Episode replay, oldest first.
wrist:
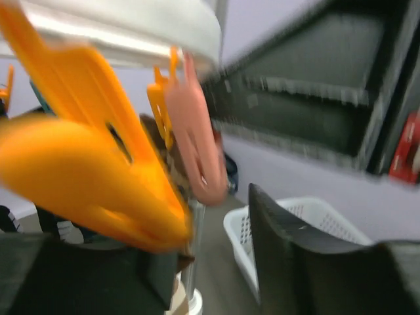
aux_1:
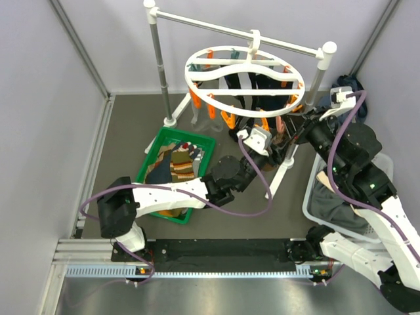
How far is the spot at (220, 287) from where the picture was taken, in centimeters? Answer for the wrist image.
48.9 cm
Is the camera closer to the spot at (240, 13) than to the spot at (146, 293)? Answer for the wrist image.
no
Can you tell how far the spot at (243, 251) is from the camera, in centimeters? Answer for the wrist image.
44.0 cm
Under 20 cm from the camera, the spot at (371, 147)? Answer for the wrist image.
yes
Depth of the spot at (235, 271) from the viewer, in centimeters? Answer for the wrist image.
52.5 cm
